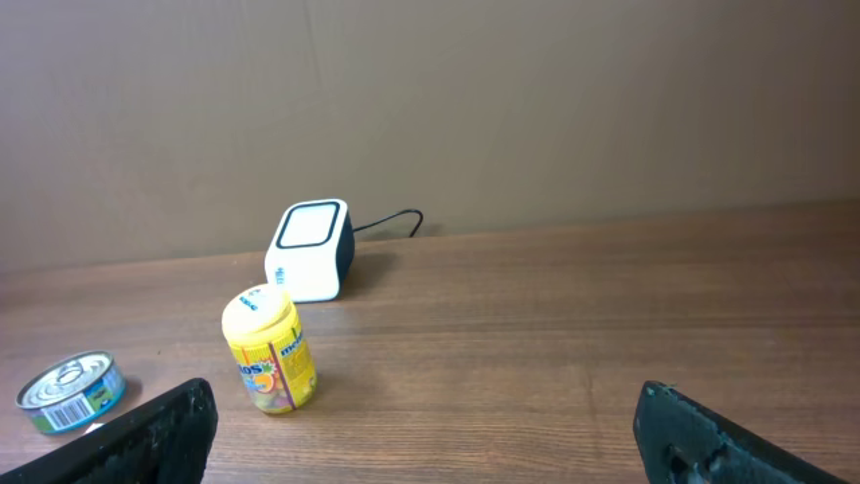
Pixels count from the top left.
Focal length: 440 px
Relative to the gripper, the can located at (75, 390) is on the left.
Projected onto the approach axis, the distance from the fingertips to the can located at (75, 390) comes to 214 millimeters.
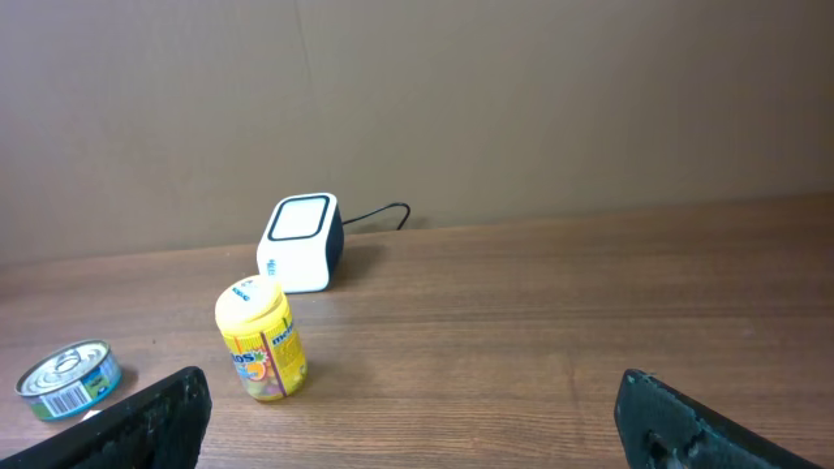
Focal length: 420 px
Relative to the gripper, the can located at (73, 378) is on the left.
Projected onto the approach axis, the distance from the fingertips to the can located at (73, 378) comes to 214 millimeters.
